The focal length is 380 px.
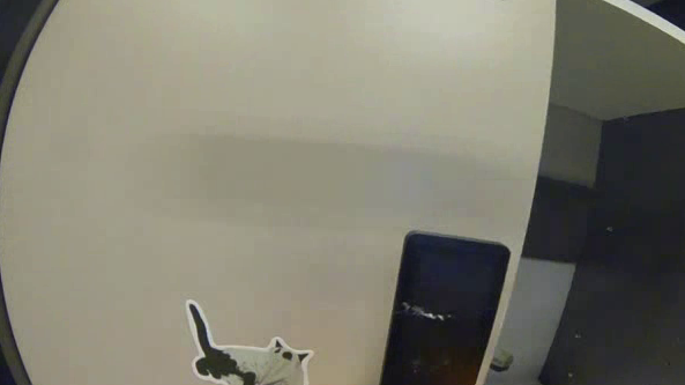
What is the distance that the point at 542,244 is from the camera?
1.468 ft

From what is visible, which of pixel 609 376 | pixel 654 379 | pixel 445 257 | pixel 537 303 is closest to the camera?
pixel 445 257

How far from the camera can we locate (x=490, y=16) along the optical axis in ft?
0.42

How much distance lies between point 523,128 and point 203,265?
138mm

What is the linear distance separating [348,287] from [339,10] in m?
0.12

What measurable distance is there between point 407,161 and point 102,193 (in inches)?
5.12

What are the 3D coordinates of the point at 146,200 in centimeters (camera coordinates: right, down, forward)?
(-8.1, 0.1, 13.7)

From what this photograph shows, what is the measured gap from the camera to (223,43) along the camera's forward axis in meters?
0.13

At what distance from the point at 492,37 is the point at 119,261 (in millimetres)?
187

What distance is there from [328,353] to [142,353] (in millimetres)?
91

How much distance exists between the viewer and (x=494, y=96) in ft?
0.42

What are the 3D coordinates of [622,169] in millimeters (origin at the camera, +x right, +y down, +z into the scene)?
(335, -43, 355)

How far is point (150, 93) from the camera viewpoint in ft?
0.44

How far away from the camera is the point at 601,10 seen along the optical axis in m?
0.17

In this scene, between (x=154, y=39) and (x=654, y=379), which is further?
(x=654, y=379)

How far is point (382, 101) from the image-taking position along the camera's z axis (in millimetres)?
131

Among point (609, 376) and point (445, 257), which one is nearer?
point (445, 257)

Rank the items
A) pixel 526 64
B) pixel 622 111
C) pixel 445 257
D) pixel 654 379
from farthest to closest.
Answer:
pixel 622 111 > pixel 654 379 > pixel 526 64 > pixel 445 257

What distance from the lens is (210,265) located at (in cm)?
13.6

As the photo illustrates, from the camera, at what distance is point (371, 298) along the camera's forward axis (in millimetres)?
134

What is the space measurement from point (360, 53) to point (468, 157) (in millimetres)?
60

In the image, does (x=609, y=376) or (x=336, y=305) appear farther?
(x=609, y=376)

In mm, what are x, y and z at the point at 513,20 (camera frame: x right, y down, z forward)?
(67, -84, 127)
